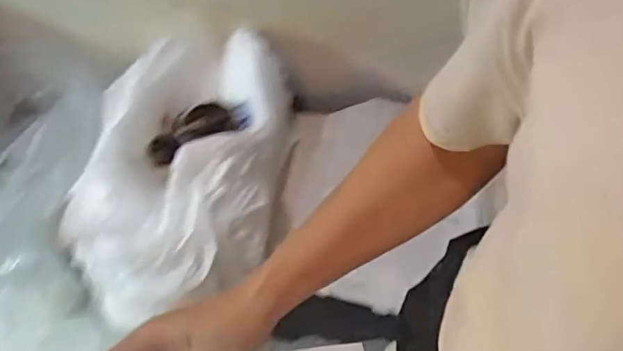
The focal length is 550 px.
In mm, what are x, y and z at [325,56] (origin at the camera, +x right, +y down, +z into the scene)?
(27, -244, 1096)

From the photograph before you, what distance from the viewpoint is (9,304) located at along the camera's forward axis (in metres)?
1.31

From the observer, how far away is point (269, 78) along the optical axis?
1.08 m

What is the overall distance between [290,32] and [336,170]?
0.31 m

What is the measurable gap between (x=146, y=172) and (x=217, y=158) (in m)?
0.12

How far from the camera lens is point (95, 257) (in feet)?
2.69

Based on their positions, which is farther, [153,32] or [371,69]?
[153,32]

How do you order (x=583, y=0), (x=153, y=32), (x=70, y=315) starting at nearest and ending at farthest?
(x=583, y=0), (x=153, y=32), (x=70, y=315)

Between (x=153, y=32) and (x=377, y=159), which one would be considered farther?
(x=153, y=32)

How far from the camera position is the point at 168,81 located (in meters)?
1.00

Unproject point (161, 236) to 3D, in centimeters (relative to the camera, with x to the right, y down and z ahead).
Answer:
(-22.6, 8.9, 83.3)

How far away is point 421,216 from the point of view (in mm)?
452

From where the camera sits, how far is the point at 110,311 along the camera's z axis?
0.89m

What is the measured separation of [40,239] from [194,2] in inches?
22.28

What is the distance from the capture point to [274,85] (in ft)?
3.58

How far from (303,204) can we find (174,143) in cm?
32.5

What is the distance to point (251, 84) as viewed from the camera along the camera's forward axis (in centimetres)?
106.4

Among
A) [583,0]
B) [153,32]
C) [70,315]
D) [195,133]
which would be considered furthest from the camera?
[70,315]

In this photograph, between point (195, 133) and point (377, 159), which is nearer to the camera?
point (377, 159)

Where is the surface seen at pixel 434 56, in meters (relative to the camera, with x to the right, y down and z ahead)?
(0.229, -0.225, 1.018)

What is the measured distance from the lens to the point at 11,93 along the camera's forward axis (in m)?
1.23

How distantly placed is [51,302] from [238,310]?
1.11m

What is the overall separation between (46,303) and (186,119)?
67.8cm
